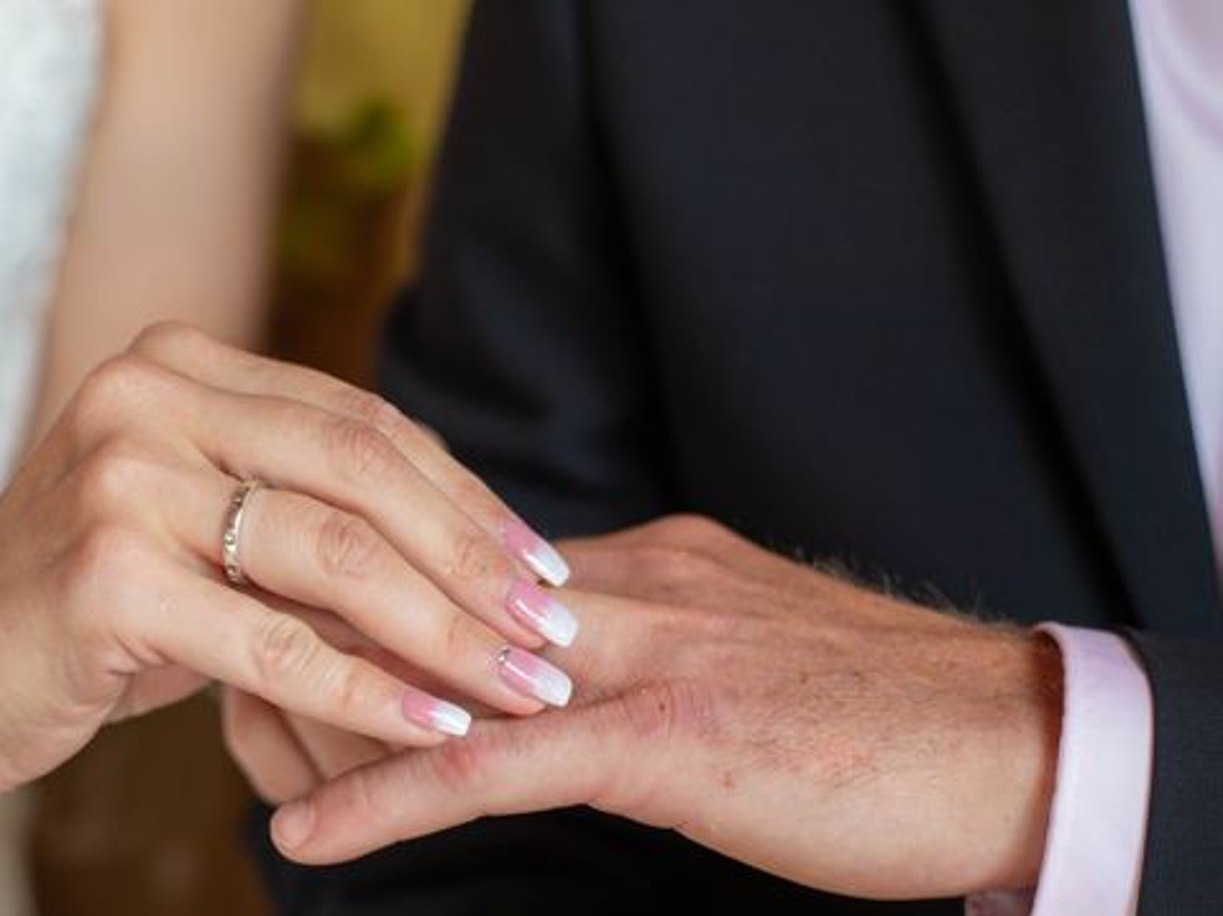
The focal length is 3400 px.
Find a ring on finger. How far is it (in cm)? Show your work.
Position in the image: (236, 530)
Edges: (231, 582), (246, 479)
Apparent span = √((246 − 231)² + (582 − 479)²) = 104 px
True span ≈ 2.0 cm
Distance from the camera = focal length × true span ÷ apparent span = 3400 × 2.0 ÷ 104 = 65.4 cm
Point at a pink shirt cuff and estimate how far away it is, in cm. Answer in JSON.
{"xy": [1080, 845], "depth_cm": 65.9}
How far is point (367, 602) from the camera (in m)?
0.648
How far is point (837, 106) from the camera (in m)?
0.780
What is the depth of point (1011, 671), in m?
0.674
